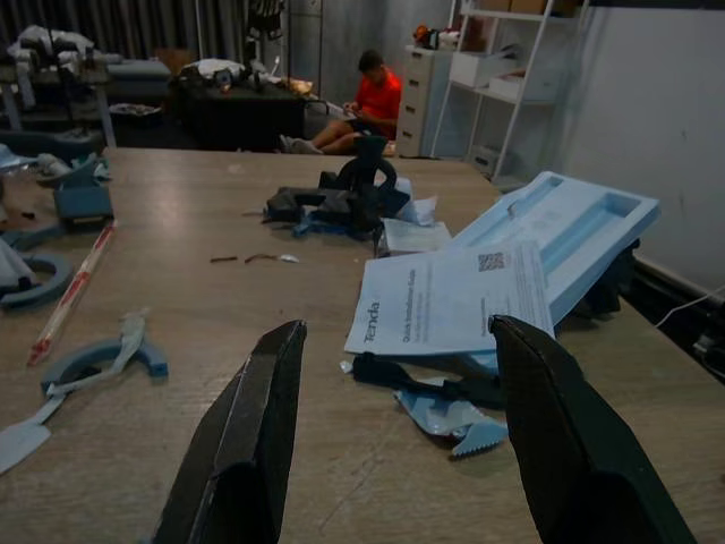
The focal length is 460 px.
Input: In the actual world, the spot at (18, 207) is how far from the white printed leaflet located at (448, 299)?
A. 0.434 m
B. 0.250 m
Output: A.
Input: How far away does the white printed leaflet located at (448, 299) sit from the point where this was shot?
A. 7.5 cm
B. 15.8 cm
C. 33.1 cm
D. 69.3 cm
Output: C.
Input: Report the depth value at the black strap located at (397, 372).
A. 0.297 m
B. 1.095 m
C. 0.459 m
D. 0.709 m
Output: A.
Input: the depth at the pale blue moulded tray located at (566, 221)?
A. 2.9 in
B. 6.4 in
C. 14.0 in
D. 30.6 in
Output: C.
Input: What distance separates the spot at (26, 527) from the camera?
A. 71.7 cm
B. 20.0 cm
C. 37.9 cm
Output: B.
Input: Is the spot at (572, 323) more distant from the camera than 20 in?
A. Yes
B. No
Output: B.
